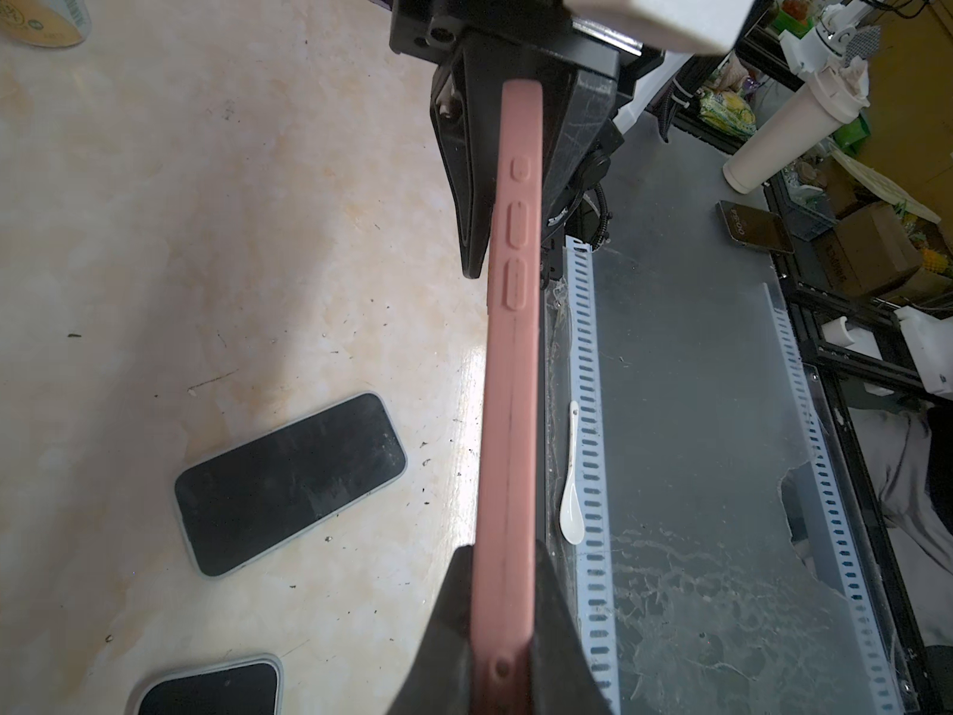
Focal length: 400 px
Where would you grab the bare black phone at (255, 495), its right or left side, to pull it out toward the nearest side edge of the image? Answer in JSON. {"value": "left"}
To blur out the bare black phone for privacy, which half of the image should I blur, right or left? Answer in JSON. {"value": "left"}
